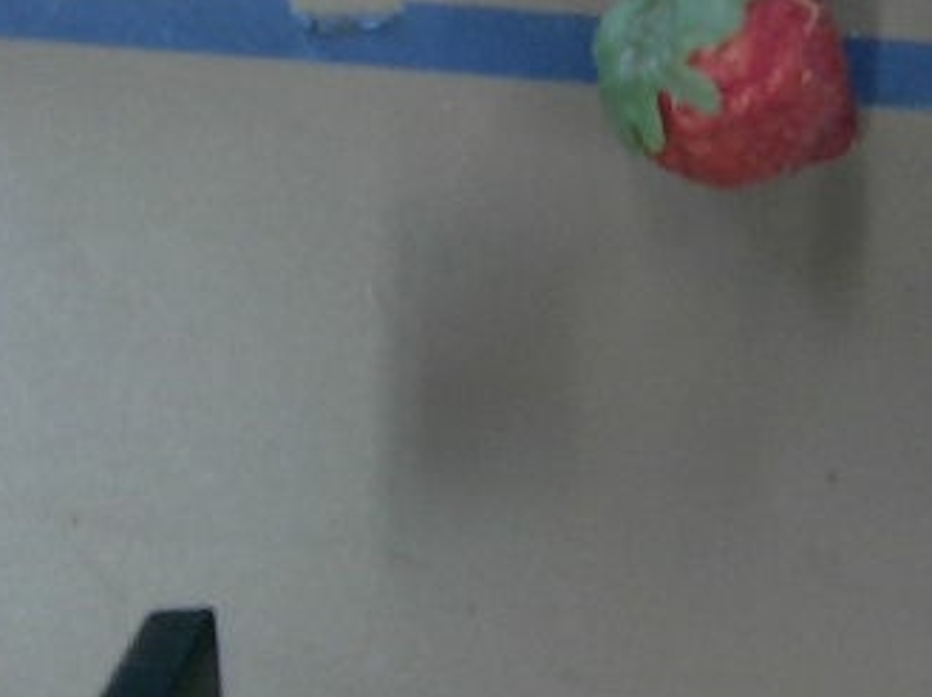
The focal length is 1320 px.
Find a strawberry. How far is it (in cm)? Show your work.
Location: (718, 55)
Endpoints: (600, 89), (839, 41)
Span in the image = sqrt((839 - 600)^2 + (89 - 41)^2) = 244 px
True span: about 3.1 cm
Distance from the camera = focal length * true span / span in the image = 1320 * 3.1 / 244 = 16.8 cm
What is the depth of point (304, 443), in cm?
19.0
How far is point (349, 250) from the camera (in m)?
0.189
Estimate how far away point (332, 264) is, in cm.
18.9
